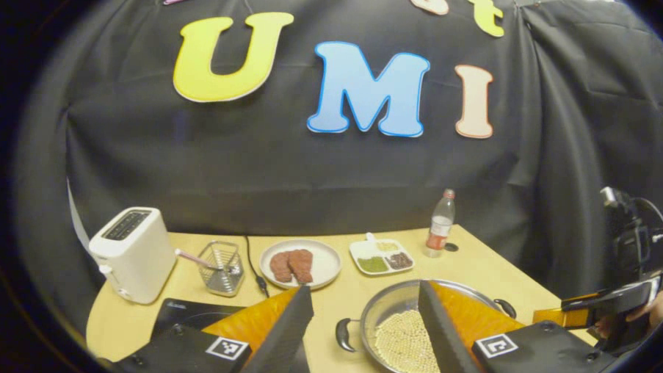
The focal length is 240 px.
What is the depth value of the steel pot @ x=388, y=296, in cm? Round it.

The steel pot @ x=388, y=296 sits about 37 cm away.

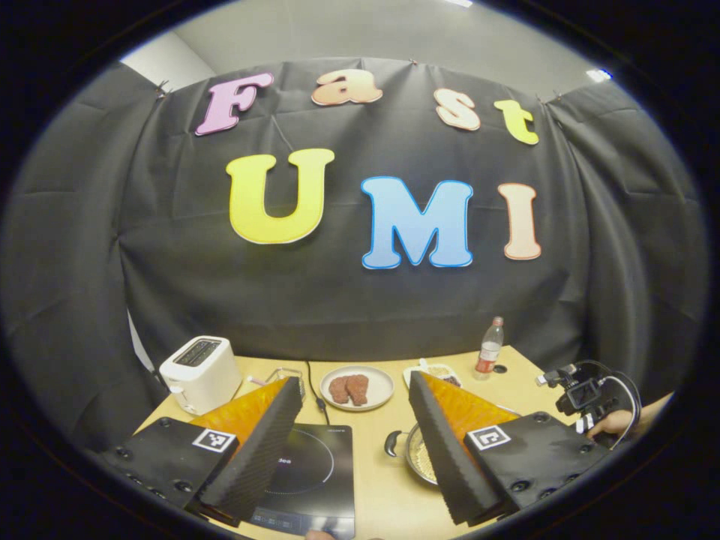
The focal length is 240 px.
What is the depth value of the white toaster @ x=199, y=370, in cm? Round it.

The white toaster @ x=199, y=370 sits about 39 cm away.

